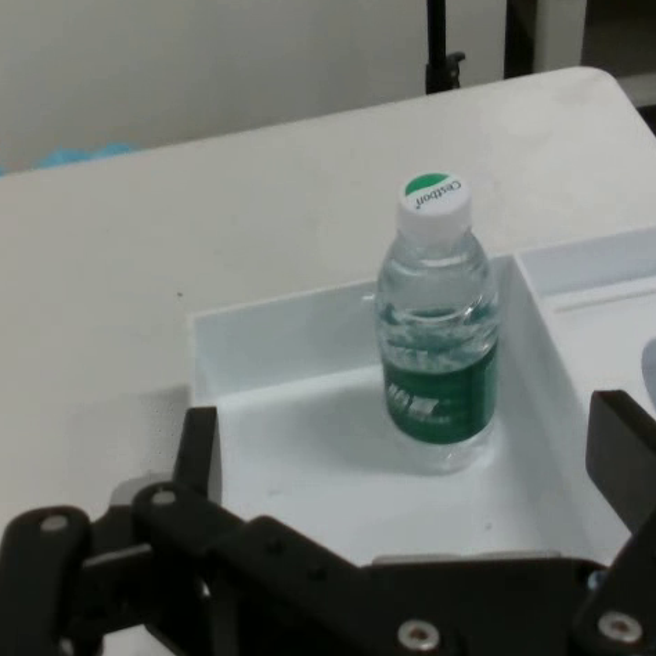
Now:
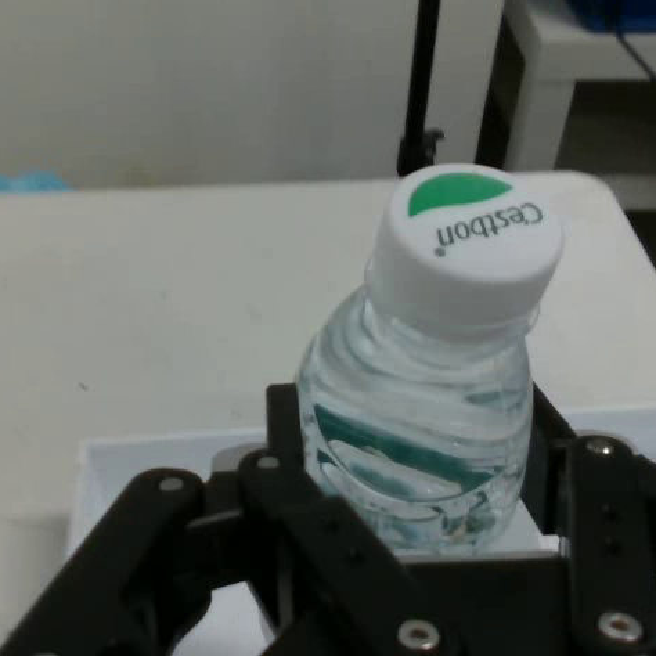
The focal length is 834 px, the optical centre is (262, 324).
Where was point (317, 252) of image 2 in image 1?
[356, 166]
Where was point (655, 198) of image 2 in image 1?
out of view
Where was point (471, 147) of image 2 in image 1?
[497, 66]
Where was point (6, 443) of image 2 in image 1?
[126, 342]
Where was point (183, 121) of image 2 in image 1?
[226, 80]
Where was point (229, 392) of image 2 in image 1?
[295, 284]
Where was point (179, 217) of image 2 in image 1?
[236, 155]
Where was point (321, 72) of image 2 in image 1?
[347, 16]
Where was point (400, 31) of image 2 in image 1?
out of view
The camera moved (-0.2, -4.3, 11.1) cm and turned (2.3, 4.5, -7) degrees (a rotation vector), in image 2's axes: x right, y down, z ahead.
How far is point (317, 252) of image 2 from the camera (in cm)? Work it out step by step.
Same point in image 1: (356, 166)
Lens distortion: small
Without the rotation = (356, 166) rotated by (-2.3, -4.5, 7) degrees = (306, 210)
Disparity in y = 210 − 252 = -42 px
Pixels from centre = 210 − 324 = -114 px
Depth = (focal length × move down − pixels from centre × move ahead) ÷ disparity = (834 × (-4.3) − (-114) × 11.1) ÷ (-42) = (-3586.2 − (-1265.4)) ÷ (-42) = -2320.8 ÷ (-42) = 55.3 cm
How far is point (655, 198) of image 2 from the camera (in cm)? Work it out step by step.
Same point in image 1: out of view, so can't triangulate
Estimated depth ≈ 121.9 cm
